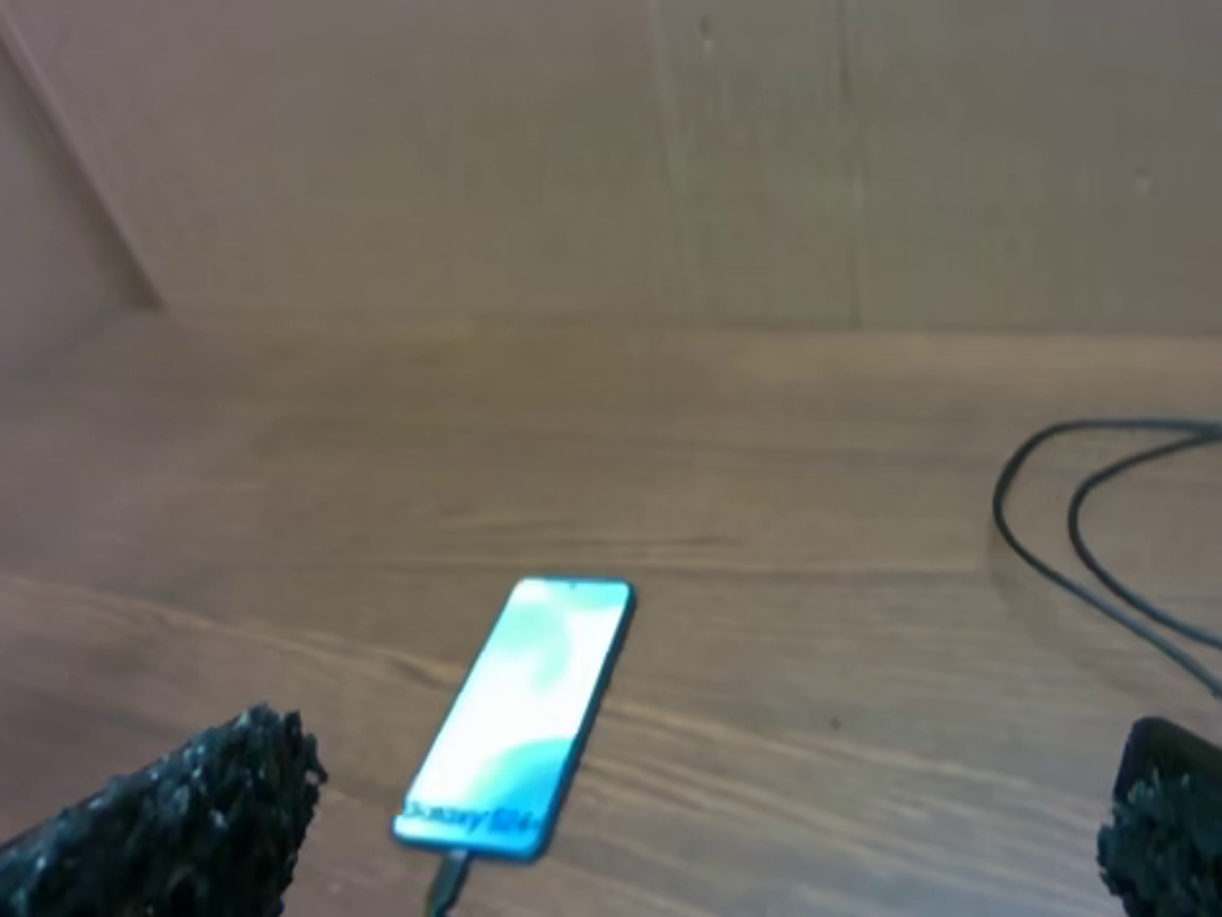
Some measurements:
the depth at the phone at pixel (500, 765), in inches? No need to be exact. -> 15 in
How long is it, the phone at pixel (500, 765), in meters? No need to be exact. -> 0.15 m
